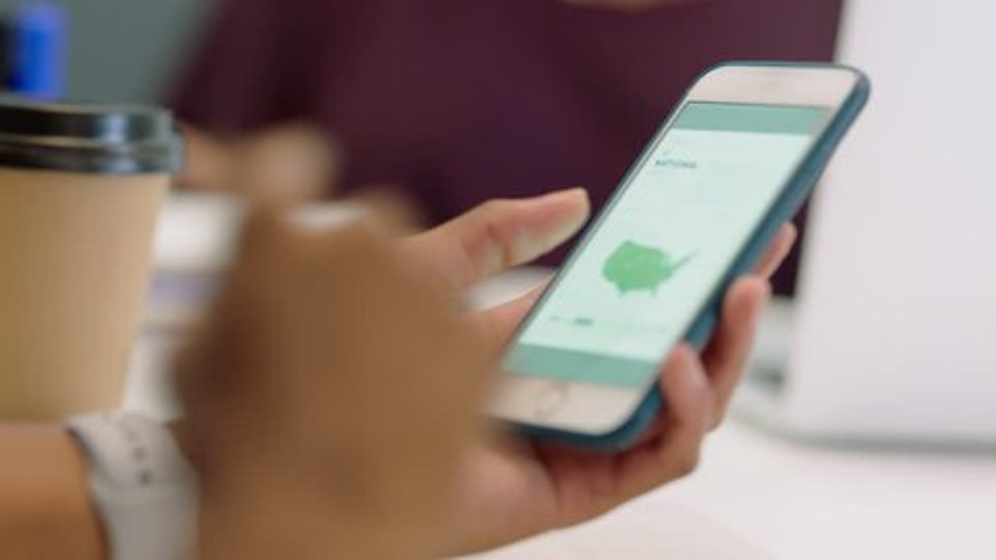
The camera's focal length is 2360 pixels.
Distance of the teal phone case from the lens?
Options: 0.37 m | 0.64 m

0.64 m

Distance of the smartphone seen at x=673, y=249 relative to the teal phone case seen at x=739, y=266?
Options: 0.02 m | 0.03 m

0.03 m

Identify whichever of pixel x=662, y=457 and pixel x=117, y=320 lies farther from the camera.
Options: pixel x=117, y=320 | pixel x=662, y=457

pixel x=117, y=320

